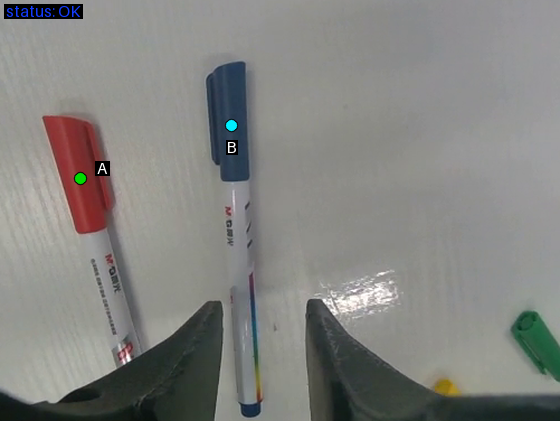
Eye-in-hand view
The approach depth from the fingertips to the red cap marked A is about 0.035 m.
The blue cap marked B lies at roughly 0.155 m from the camera.
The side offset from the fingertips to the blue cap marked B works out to 0.012 m to the left.
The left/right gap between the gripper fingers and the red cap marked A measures 0.064 m to the left.
